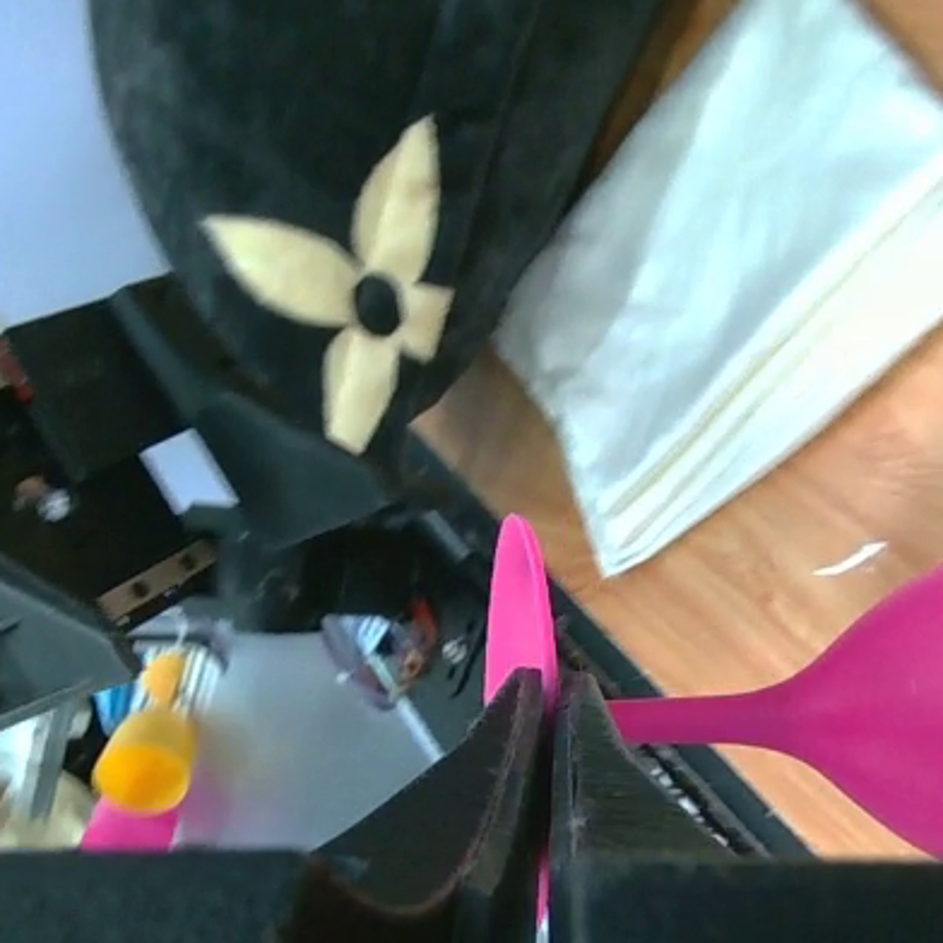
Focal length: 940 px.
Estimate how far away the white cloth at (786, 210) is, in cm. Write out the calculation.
Real size: about 23.4 cm
Endpoints: (545, 412), (931, 90)
Apparent size = sqrt((931 - 545)^2 + (412 - 90)^2) = 503 px
Depth = focal length * real size / apparent size = 940 * 23.4 / 503 = 43.7 cm
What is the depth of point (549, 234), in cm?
49.7
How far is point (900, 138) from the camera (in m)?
0.356
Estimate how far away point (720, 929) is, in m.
0.032
